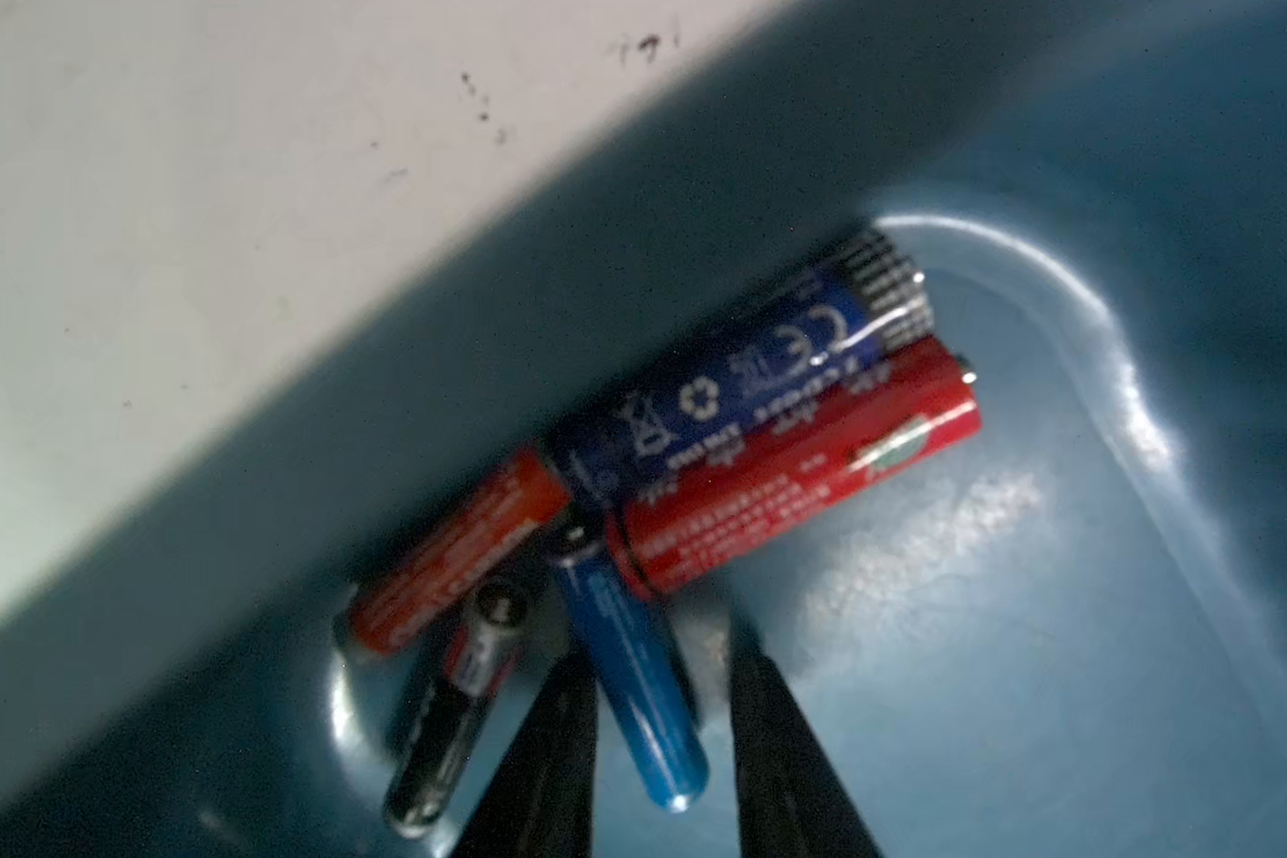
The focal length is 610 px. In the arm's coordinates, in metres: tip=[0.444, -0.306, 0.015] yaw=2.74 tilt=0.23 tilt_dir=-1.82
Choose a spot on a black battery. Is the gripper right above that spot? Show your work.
Black battery: pixel (479, 656)
Where the gripper would land: (671, 686)
Error right in the image ≈ -0.027 m
Error up in the image ≈ 0.010 m
Image right, in the arm's axes = (cos(yaw), sin(yaw)) = (cos(2.74), sin(2.74)) = (-0.920, 0.391)
Image up, in the arm's axes = (-sin(yaw), cos(yaw)) = (-0.391, -0.920)
Move = error right × image right + error up × image up = -0.027 × (-0.920, 0.391) + 0.010 × (-0.391, -0.920) = (0.021, -0.020) m
New position = tip + move = (0.444, -0.306) + (0.021, -0.020) = (0.465, -0.326) m
Distance to move = √(0.021² + (-0.020)²) = 0.029 m
Lined up (within 0.02 m)? 0.029 ≥ 0.02, so no
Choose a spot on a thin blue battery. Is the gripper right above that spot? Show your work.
Thin blue battery: pixel (613, 622)
Where the gripper would land: (671, 686)
Error right in the image ≈ -0.008 m
Error up in the image ≈ 0.016 m
Image right, in the arm's axes = (cos(yaw), sin(yaw)) = (cos(2.74), sin(2.74)) = (-0.920, 0.391)
Image up, in the arm's axes = (-sin(yaw), cos(yaw)) = (-0.391, -0.920)
Move = error right × image right + error up × image up = -0.008 × (-0.920, 0.391) + 0.016 × (-0.391, -0.920) = (0.001, -0.018) m
New position = tip + move = (0.444, -0.306) + (0.001, -0.018) = (0.445, -0.324) m
Distance to move = √(0.001² + (-0.018)²) = 0.018 m
Lined up (within 0.02 m)? 0.018 < 0.02, so yes
